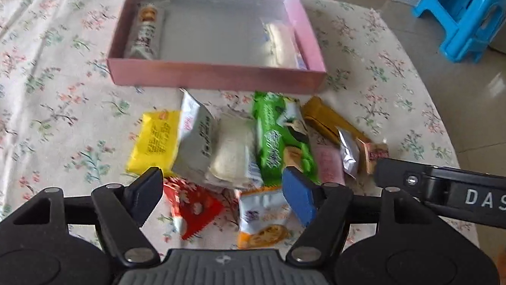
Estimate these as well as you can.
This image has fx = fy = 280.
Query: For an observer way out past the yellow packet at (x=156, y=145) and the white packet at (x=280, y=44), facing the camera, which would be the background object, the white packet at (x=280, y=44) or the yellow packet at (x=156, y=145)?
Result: The yellow packet
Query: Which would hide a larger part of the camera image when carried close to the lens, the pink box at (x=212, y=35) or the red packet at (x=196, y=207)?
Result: The pink box
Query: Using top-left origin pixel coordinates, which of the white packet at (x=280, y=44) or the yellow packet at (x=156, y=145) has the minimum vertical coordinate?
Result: The white packet
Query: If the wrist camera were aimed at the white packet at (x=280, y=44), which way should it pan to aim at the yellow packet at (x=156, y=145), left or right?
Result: Left
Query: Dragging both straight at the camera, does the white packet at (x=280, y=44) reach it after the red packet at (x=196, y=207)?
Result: Yes
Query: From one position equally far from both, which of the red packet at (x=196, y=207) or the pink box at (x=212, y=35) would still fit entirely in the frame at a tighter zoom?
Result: The red packet
